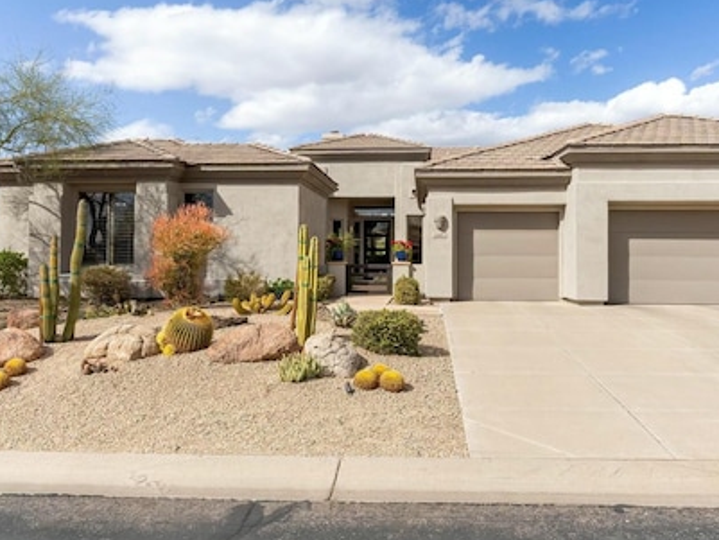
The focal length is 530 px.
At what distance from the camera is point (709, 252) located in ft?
45.4

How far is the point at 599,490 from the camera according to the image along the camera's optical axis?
14.3 ft

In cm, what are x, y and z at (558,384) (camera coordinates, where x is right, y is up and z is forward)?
(262, -149, 696)

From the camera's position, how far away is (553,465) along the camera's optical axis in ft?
15.5

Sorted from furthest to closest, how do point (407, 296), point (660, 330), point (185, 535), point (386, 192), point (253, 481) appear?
point (386, 192), point (407, 296), point (660, 330), point (253, 481), point (185, 535)

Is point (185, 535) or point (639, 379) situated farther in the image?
point (639, 379)

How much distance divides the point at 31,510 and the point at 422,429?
343cm

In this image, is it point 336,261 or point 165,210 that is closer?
point 165,210

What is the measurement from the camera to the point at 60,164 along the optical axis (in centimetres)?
1557

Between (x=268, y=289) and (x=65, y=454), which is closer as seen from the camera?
(x=65, y=454)

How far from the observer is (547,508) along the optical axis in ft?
13.6

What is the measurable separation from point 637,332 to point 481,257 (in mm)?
5677

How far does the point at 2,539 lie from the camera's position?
3946 millimetres

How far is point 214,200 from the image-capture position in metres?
16.3

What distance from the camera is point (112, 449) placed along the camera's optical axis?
17.9 ft

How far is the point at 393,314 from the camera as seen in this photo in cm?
841

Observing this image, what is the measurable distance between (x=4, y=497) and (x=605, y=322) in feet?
34.8

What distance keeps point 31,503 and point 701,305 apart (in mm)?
14828

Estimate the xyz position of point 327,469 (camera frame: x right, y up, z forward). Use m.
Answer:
(-0.28, -1.75, 4.83)

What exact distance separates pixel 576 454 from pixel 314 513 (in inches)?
97.3

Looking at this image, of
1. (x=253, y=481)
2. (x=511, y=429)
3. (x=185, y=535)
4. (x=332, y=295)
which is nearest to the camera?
(x=185, y=535)

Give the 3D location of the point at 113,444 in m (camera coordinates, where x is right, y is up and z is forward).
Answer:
(-2.45, -1.73, 5.57)

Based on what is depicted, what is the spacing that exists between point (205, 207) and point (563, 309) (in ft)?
32.8
